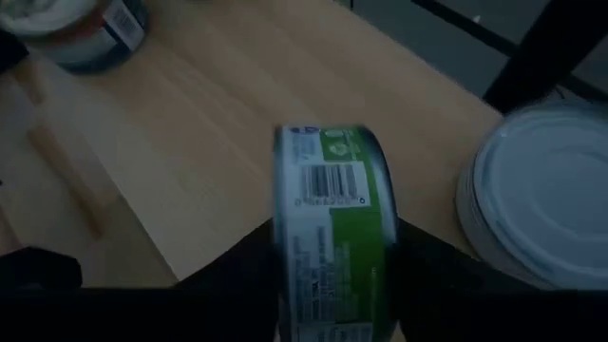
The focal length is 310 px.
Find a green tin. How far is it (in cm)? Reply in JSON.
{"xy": [334, 233], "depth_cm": 7.6}
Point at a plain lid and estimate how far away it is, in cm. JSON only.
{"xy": [545, 194], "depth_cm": 12.8}
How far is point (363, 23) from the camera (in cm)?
21.2
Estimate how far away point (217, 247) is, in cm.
17.0
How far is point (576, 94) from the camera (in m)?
1.205
